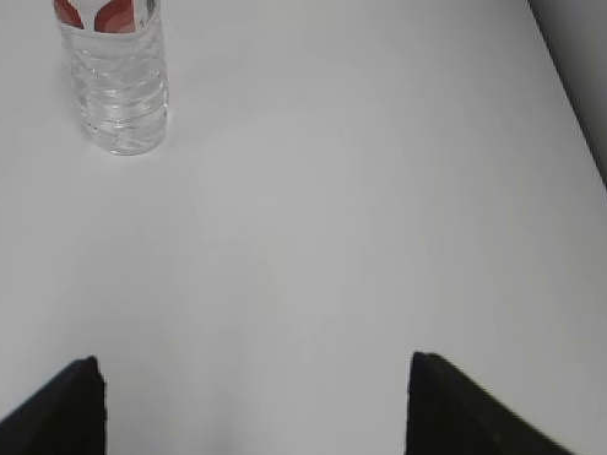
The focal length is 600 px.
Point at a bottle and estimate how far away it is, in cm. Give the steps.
Pixel: (114, 43)
Edges: (72, 79), (166, 70)
Size in the image = sqrt((166 - 72)^2 + (79 - 70)^2) = 94 px
Real size ≈ 6.3 cm
Depth = focal length * real size / size in the image = 600 * 6.3 / 94 = 40.2 cm
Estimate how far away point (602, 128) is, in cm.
51.7
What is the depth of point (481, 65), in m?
0.54
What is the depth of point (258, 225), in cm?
42.3
